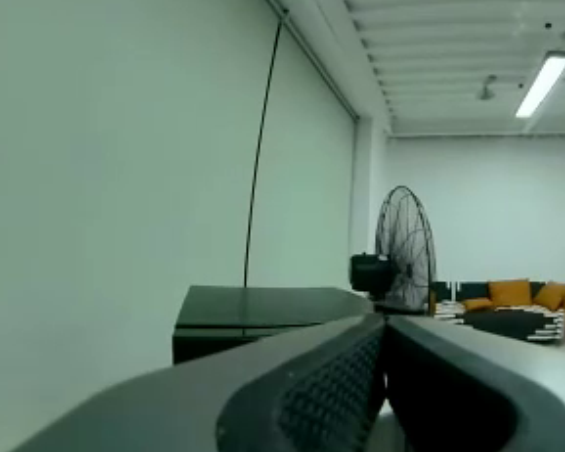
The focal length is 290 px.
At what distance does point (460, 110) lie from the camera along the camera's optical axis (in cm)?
314.1

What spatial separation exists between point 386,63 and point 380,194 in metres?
1.627

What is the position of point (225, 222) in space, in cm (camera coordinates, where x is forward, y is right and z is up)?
(150.7, -27.6, 1.7)

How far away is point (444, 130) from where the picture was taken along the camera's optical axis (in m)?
3.463

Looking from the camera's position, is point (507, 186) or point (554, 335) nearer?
point (554, 335)

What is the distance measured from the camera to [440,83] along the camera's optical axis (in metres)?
2.638

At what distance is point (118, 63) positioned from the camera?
3.024ft

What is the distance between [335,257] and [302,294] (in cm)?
213.0

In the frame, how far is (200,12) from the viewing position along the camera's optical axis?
3.845 feet

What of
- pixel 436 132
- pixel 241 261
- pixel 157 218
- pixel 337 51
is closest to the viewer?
pixel 157 218

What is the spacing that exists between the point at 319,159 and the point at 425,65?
1484 mm

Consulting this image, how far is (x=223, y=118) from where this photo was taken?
1424 millimetres

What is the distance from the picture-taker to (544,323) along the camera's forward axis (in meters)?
2.412

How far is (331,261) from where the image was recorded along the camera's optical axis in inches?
108.35

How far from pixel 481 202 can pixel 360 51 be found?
2557 millimetres

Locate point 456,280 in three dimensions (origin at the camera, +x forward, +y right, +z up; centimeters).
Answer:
(344.8, 220.7, -80.6)

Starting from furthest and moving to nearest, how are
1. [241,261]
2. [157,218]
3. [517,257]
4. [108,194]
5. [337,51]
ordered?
[517,257], [337,51], [241,261], [157,218], [108,194]

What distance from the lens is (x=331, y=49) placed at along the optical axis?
207.7 centimetres

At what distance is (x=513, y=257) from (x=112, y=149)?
13.534 feet

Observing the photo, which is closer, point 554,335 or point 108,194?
point 108,194

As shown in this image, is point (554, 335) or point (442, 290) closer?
point (554, 335)

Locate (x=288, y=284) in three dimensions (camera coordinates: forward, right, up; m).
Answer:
(2.059, 0.033, -0.396)

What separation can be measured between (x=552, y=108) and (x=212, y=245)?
407.8cm
